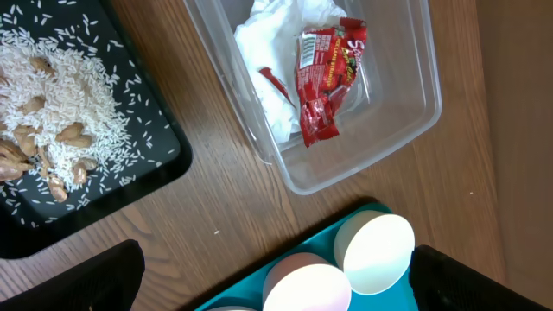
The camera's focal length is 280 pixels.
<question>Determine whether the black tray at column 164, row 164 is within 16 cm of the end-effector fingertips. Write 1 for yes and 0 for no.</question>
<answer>0</answer>
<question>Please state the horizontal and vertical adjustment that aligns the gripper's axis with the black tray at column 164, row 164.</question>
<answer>left 12.1 cm and down 6.8 cm</answer>
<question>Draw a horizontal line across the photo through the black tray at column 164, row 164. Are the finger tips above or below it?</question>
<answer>below</answer>
